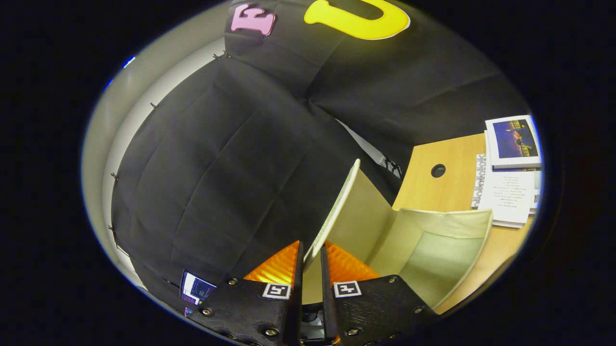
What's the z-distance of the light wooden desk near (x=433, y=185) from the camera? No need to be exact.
41 cm.
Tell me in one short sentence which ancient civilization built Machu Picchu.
The Inca civilization built Machu Picchu.
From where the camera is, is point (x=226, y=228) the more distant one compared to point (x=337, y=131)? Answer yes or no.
No.
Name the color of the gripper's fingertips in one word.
Orange
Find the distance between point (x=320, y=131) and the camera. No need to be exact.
78 cm.
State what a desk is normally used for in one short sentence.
A desk is normally used as a surface for working, writing or reading.
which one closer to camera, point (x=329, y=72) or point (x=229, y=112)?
Point (x=329, y=72).
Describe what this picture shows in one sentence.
A fisheye view shows a black gripper with orange fingertips near a pale open container, with a wooden surface holding printed items on the right and large colorful letters on dark fabric behind.
